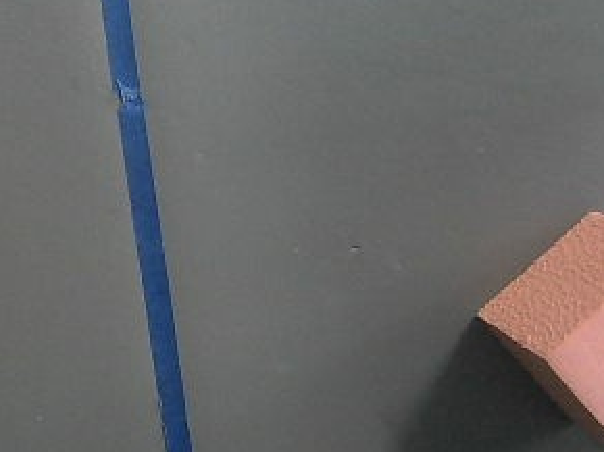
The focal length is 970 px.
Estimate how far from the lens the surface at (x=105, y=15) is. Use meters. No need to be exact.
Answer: 0.34 m
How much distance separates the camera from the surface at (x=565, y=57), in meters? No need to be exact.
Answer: 0.38 m
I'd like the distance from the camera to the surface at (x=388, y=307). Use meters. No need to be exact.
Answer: 0.38 m
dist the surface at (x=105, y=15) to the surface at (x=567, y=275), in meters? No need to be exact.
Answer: 0.19 m
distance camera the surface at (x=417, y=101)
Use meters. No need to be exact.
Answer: 0.37 m
